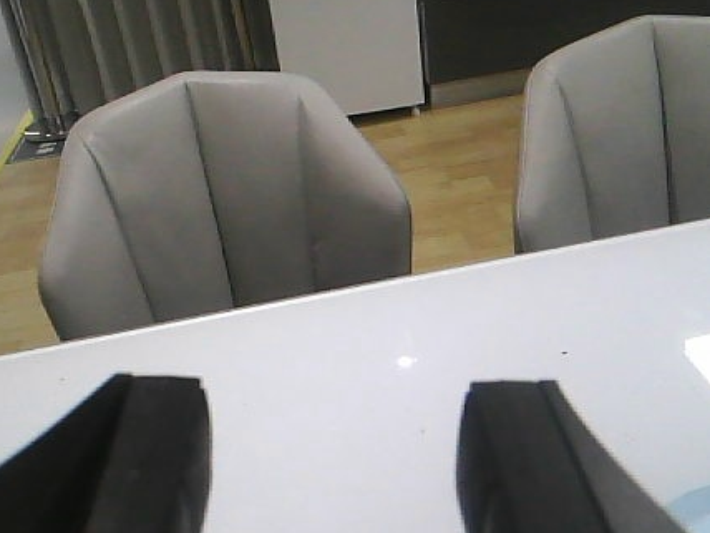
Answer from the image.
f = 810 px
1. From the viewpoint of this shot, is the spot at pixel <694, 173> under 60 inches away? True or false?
True
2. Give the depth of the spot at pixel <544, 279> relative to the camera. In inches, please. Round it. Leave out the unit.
35
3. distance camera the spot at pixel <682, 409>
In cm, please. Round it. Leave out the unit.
70
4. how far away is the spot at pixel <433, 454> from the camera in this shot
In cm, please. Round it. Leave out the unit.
68
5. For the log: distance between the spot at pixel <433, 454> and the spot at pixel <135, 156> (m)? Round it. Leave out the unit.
0.64
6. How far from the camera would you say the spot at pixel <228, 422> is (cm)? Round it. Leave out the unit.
75
